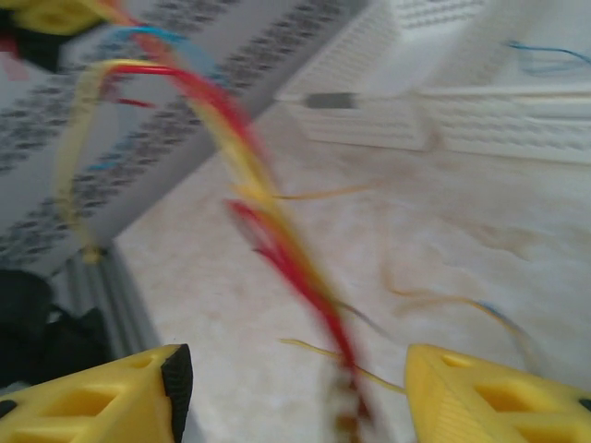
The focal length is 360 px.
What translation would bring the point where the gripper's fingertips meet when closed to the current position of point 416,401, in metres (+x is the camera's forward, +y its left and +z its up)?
(-0.006, -0.028, -0.007)

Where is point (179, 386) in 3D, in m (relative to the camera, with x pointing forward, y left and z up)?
(0.087, 0.028, -0.039)

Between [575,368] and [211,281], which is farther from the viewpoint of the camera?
[211,281]

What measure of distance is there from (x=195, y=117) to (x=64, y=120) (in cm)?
21.6

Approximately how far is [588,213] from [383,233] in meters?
0.16

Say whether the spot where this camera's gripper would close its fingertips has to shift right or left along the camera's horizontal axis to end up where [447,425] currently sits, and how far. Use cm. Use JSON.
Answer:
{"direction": "right", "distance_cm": 2.9}

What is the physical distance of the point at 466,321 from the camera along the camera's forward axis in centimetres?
25.5

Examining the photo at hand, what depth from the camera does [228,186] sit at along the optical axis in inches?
21.88

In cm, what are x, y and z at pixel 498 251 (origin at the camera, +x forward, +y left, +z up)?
(28.0, -15.7, -2.0)

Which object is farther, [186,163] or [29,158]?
[186,163]

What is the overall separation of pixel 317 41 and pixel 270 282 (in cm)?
61.1

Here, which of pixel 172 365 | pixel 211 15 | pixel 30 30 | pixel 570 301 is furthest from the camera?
pixel 211 15

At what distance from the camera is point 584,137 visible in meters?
0.27

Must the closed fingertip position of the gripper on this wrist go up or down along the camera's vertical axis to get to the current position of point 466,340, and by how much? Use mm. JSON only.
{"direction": "down", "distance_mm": 43}

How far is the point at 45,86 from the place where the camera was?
1.803 feet

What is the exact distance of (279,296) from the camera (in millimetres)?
355

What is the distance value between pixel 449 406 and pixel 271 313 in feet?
0.93

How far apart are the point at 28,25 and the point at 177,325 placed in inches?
11.88

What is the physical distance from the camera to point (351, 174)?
43.3 cm

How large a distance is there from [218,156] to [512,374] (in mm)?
627

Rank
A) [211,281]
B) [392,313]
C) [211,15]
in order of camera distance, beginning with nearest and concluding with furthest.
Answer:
[392,313] → [211,281] → [211,15]

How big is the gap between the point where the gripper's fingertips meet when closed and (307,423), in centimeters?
19.7

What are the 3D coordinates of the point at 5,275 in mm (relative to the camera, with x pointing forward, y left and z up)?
(343, 277, -48)

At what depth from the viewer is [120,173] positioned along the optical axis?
0.65m

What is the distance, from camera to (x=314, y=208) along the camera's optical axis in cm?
42.3

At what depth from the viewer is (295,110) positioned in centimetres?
47.8

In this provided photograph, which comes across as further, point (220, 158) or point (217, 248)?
point (220, 158)
